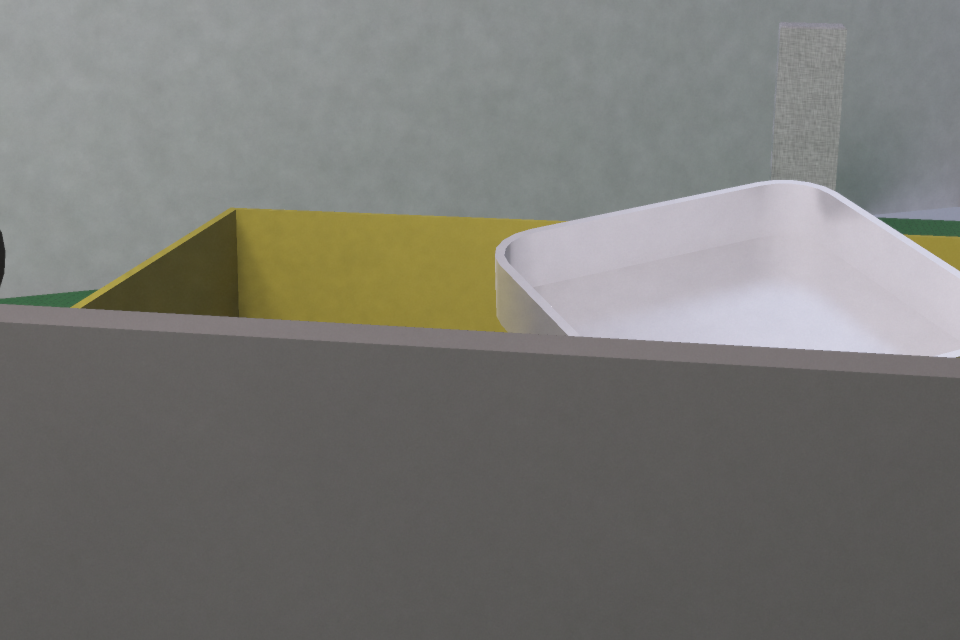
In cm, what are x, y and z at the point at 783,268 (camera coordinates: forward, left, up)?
(95.6, -18.7, 3.2)

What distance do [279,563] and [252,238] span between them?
26.53 inches

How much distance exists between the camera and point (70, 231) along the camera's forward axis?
415.6cm

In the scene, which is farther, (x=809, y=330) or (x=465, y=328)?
(x=465, y=328)

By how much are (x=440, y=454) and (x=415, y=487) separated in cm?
1.3

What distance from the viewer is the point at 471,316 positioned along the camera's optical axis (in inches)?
43.54

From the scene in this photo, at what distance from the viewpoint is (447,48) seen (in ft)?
14.862

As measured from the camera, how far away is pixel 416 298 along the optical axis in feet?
3.636

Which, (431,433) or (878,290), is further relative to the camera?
(878,290)

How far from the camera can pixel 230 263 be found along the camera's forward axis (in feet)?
3.620

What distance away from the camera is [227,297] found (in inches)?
43.32

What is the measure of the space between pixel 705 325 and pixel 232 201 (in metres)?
3.560

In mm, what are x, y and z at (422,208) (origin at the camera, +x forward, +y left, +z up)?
(4616, 171, 332)

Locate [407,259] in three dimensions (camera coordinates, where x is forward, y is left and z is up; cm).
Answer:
(110.2, 5.2, 4.3)

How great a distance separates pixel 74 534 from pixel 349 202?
406.3 cm

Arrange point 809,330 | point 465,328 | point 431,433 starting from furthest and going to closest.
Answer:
point 465,328, point 809,330, point 431,433

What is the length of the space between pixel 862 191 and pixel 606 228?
15.138ft

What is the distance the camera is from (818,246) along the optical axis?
98.1 centimetres

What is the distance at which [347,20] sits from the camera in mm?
4370

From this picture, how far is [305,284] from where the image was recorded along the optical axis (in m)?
1.117

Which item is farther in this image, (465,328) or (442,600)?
(465,328)

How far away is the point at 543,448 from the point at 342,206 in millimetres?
4097

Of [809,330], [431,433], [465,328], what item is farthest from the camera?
[465,328]
